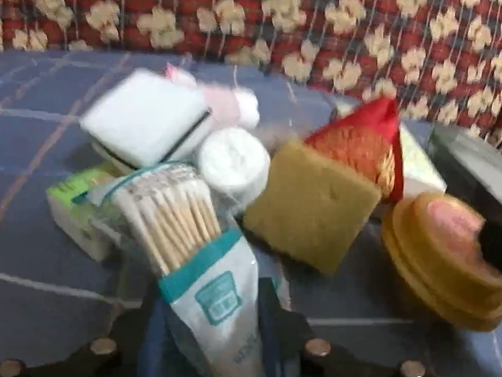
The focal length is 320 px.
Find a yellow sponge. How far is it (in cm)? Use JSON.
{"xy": [315, 205], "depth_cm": 17.0}
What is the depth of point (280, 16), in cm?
44.4
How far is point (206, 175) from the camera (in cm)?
13.5
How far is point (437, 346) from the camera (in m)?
0.150
